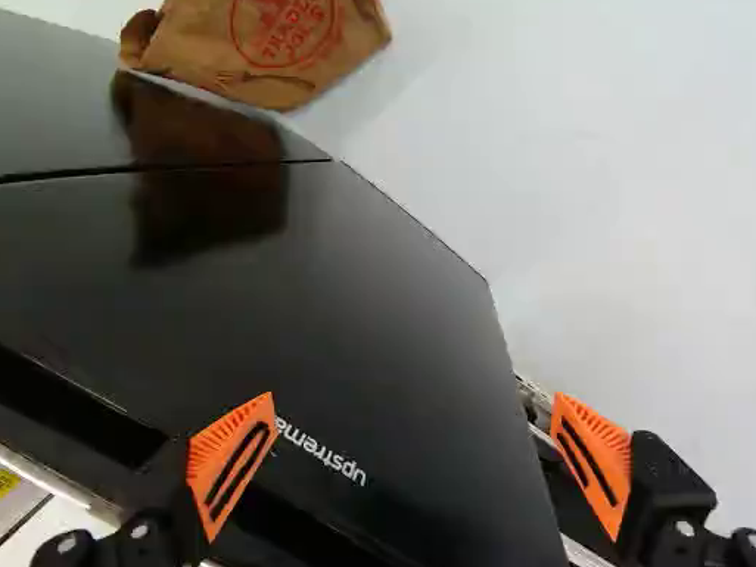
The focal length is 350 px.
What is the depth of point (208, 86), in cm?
60.0
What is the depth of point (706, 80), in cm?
70.6
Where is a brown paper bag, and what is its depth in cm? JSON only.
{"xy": [280, 22], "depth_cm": 57.9}
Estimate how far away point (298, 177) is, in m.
0.560
